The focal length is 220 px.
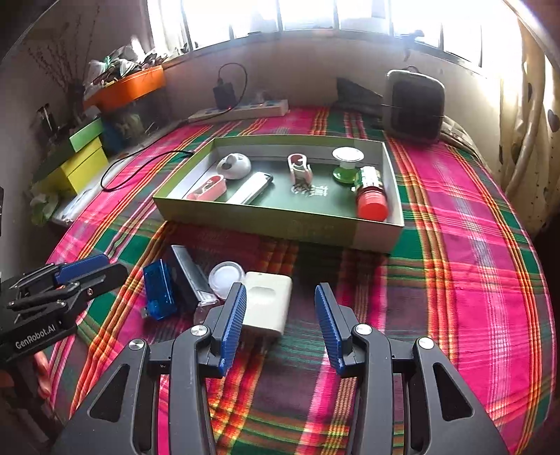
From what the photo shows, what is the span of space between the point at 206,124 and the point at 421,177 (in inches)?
19.28

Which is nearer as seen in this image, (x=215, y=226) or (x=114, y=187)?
(x=215, y=226)

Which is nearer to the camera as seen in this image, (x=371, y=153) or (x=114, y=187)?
(x=371, y=153)

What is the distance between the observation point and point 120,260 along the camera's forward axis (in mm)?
196

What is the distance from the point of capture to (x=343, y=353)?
0.229ft

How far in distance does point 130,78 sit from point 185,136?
0.866 feet

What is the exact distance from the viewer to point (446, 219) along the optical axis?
0.184 meters

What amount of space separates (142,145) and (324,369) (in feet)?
2.119

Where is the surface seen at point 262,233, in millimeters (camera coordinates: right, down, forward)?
(-15, -2, 192)

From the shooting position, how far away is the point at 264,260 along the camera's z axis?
0.179m

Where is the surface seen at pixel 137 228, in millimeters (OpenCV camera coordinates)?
(-178, -9, 229)

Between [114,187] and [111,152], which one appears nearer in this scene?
[114,187]

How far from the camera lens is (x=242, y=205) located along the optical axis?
0.564 ft

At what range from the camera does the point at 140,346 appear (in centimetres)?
6.2

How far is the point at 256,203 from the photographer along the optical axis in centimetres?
22.6

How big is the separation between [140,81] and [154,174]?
1.183 feet

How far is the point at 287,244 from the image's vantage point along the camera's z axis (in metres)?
0.186

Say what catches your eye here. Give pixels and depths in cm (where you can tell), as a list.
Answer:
- green cardboard tray (280, 224): 17.7 cm
- white lighter-shaped stick (250, 187): 22.8 cm
- plaid bedspread (473, 280)
- white round gadget (233, 165): 25.4 cm
- pink case (207, 189): 23.5 cm
- red cap (371, 193): 17.7 cm
